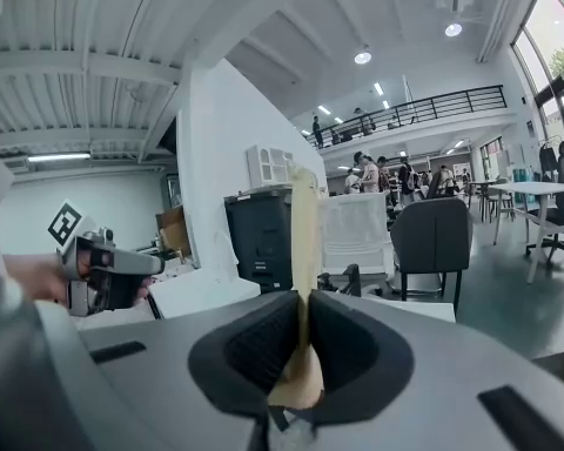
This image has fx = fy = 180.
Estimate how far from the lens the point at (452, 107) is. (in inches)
120.7

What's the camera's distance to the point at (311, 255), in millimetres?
117

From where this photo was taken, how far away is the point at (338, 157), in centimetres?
580.6

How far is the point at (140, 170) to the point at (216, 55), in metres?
3.170

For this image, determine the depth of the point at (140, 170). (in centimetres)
317.3

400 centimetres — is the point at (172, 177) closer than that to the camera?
Yes

